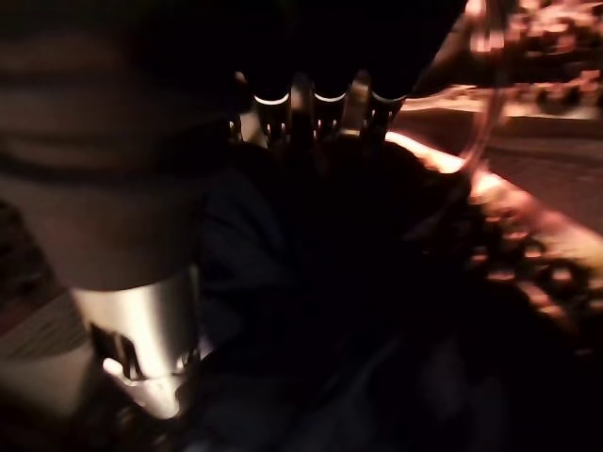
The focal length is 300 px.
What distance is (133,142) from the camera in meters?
0.052

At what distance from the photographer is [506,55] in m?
0.145

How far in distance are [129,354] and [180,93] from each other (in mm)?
66

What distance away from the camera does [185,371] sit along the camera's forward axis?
0.088 meters

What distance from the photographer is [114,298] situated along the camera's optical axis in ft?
0.230

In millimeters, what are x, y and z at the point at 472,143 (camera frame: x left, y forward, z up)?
(-97, 157, 51)

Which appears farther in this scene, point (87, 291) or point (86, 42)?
point (87, 291)

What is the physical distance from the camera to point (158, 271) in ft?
0.227

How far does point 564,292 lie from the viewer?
134 millimetres

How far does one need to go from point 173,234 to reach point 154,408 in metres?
0.058

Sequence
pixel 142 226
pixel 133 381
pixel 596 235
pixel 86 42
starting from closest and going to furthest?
pixel 86 42 → pixel 142 226 → pixel 133 381 → pixel 596 235

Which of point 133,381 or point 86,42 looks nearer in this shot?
point 86,42

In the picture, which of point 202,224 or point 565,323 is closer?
point 202,224

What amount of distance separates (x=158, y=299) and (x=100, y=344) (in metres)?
0.022

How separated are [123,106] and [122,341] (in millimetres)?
58

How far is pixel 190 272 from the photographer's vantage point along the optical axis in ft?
0.249

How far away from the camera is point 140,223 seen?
0.061 metres

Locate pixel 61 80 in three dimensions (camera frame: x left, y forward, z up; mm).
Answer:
(32, 42, 23)

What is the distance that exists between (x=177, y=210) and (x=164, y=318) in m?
0.030

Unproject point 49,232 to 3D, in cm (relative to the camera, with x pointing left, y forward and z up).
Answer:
(4.8, 6.0, 0.2)

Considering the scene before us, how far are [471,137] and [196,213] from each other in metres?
0.154

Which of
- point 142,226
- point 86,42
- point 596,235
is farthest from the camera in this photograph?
point 596,235

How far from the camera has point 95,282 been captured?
6.8 cm
